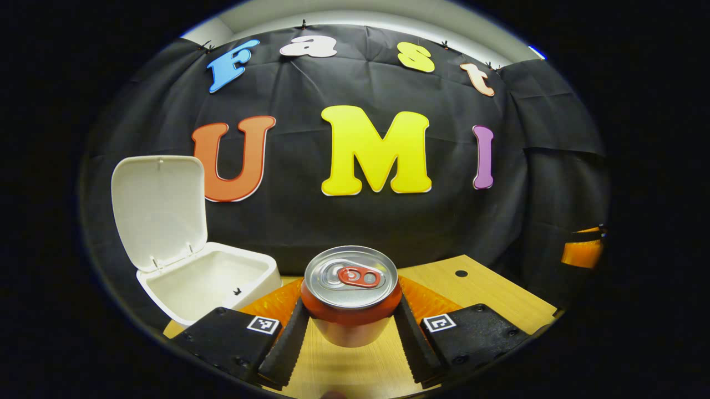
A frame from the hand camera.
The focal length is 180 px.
more remote of the point at column 303, row 322 and the point at column 419, row 218: the point at column 419, row 218
lens-to-point at column 477, row 224 distance: 611 mm
larger camera distance the point at column 216, row 130 or the point at column 389, row 289: the point at column 216, row 130
the point at column 243, row 163 camera depth: 423 mm
Euclidean distance the point at column 304, row 307 to the point at column 477, row 224: 756 mm
the point at column 389, row 289 distance from the point at column 216, row 130: 630 mm
the point at column 304, row 307 z-depth: 91 mm
